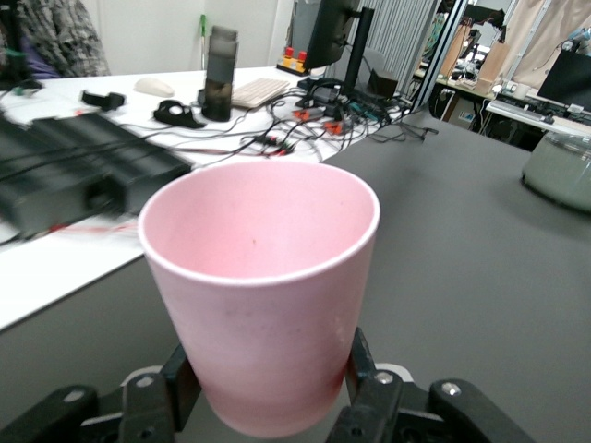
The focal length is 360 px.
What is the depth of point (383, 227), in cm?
64.1
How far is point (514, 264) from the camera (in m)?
0.634
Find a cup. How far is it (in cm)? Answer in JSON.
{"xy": [257, 246], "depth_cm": 14.2}
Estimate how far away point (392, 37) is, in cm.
245.8
